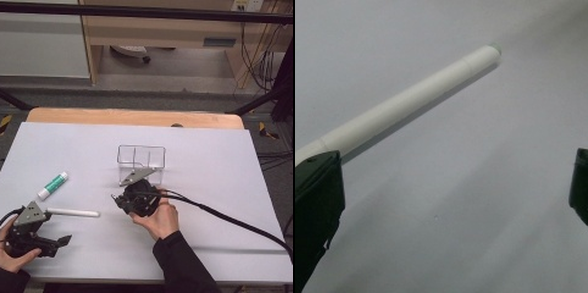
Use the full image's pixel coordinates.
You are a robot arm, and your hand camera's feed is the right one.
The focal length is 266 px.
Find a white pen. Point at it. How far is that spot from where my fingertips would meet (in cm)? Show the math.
Where the fingertips would meet: pixel (452, 164), depth ≈ 11.4 cm
White pen: pixel (384, 112), depth ≈ 13.4 cm
Forward = object depth − fingertip depth = 13.4 − 11.4 = 2.0 cm
Right of the fingertips ≈ -3.2 cm
Down from the fingertips ≈ -2.4 cm
Total distance = √(forward² + right² + down²) = √(2.0² + (-3.2)² + (-2.4)²) = 4.5 cm
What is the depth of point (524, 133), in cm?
14.5
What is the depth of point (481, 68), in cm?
16.0
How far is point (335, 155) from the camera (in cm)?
8.5
